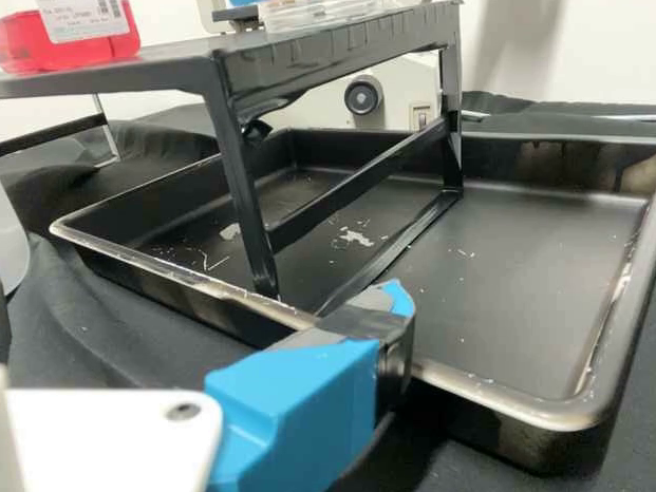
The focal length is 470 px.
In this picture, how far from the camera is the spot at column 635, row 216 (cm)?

33.5 centimeters.

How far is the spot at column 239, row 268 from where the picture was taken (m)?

0.357 meters.

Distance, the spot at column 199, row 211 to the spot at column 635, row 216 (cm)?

36.8 centimeters.

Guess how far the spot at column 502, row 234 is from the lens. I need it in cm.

34.1 centimeters.

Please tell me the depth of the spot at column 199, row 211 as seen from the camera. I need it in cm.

46.9 centimeters.

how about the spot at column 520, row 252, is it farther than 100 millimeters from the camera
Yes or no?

Yes.

